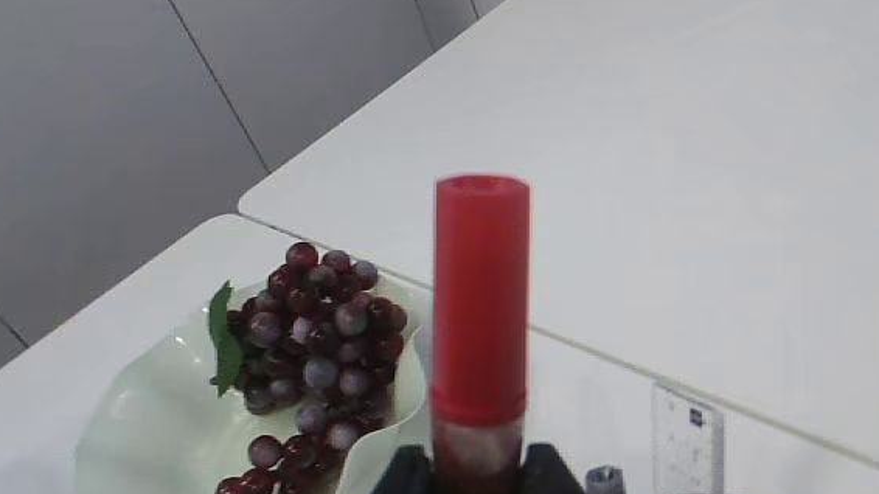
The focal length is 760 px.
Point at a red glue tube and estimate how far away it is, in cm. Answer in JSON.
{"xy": [483, 212], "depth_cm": 9.4}
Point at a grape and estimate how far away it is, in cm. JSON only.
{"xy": [229, 491], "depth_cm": 42.0}
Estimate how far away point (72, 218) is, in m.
1.047
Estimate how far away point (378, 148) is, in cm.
77.7
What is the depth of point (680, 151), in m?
0.598
